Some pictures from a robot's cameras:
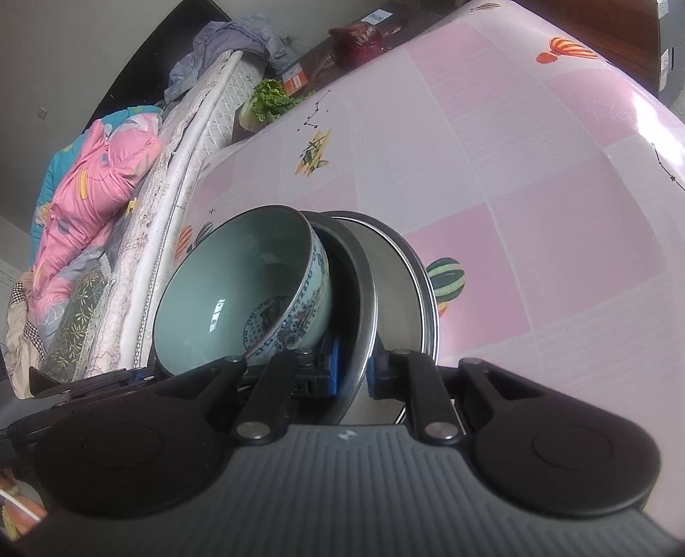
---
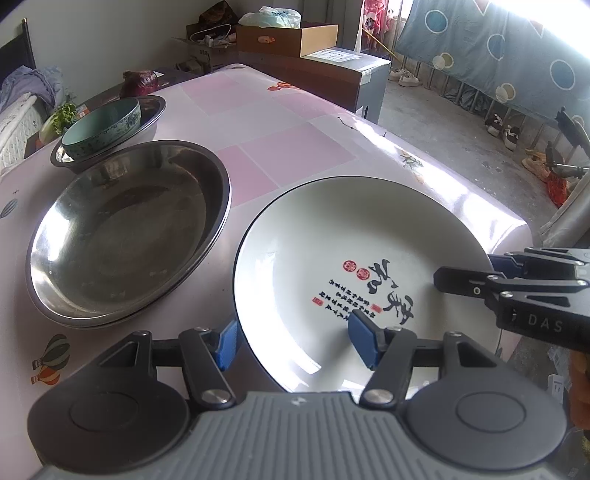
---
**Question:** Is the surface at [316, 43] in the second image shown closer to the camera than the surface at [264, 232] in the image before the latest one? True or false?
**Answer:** false

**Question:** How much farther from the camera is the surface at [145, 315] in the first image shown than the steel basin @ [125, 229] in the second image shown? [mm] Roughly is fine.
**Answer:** 287

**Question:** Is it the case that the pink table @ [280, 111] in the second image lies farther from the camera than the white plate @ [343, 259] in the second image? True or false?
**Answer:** true

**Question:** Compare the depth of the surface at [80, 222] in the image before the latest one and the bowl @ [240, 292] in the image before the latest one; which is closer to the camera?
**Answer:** bowl @ [240, 292] in the image before the latest one

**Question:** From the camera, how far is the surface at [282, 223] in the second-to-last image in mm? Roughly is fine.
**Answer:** 172

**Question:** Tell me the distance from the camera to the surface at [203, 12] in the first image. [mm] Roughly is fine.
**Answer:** 1198

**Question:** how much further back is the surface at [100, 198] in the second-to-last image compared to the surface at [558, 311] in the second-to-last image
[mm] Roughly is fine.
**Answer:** 518

